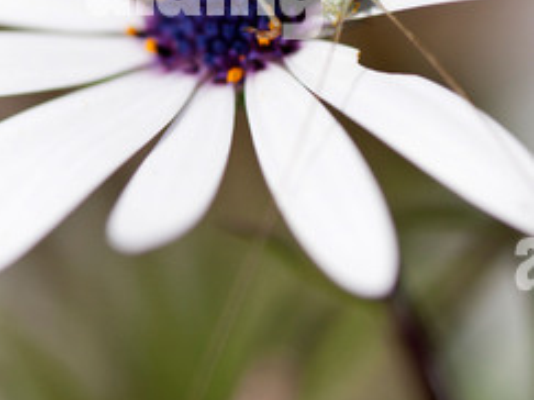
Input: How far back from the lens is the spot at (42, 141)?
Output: 10.9 centimeters
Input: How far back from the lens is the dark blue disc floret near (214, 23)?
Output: 12.5 centimeters
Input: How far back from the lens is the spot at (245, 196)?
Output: 13.8 centimeters
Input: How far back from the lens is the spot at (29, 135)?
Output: 11.0 centimeters
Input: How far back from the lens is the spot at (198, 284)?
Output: 12.8 centimeters
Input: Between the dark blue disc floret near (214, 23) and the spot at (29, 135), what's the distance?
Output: 2.0 centimeters
